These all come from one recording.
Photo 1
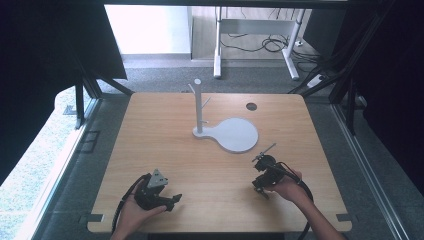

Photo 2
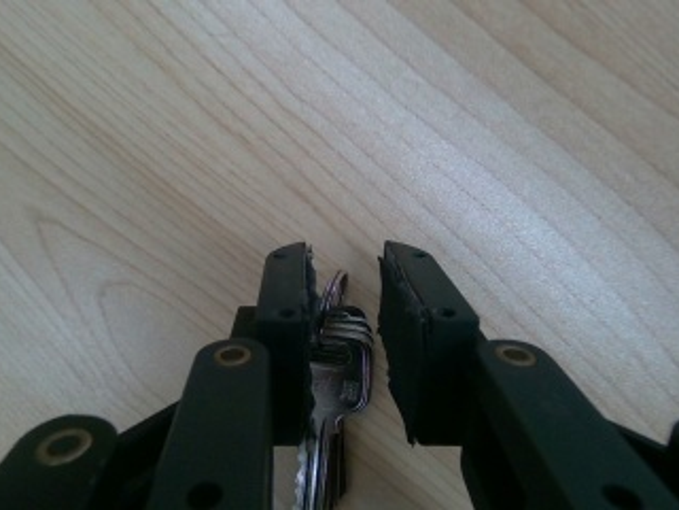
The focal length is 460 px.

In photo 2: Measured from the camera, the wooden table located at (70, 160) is 127 mm away.
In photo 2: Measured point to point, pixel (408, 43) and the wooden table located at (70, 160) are 100 mm apart.
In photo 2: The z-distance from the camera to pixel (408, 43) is 124 mm.
